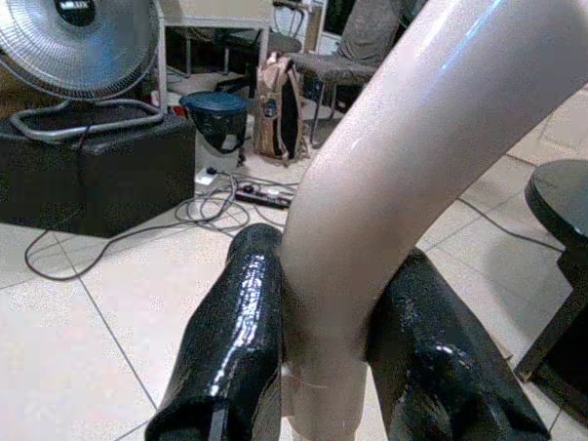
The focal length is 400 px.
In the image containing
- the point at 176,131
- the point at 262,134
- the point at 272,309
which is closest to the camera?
the point at 272,309

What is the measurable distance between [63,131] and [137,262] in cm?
38.2

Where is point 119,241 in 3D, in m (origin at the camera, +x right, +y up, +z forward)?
(-0.495, -0.059, 1.110)

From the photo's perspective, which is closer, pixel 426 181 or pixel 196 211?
pixel 426 181

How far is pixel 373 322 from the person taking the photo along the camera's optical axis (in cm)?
7.6

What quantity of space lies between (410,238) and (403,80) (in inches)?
1.00

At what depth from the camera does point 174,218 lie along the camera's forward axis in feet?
4.051

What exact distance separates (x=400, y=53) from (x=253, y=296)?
4.5 cm

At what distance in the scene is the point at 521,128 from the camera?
61mm

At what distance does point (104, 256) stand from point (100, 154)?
0.270 meters

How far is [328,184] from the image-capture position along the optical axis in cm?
6.5

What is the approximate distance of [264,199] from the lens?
4.512 feet

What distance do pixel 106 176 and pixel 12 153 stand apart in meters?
0.235

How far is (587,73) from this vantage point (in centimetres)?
6.1

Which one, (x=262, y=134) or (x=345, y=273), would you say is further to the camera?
(x=262, y=134)

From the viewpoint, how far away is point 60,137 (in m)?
0.972

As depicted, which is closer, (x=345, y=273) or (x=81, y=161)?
(x=345, y=273)

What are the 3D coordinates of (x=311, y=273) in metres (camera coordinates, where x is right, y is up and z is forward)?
(0.003, -0.009, 0.069)

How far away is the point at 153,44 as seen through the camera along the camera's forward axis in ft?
3.567

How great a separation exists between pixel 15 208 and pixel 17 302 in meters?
0.321

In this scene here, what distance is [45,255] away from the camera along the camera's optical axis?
3.365 ft

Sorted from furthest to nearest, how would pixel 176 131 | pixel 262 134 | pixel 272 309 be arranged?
pixel 262 134, pixel 176 131, pixel 272 309

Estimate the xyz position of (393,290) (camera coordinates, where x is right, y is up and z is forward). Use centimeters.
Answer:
(1.7, -1.2, 6.8)
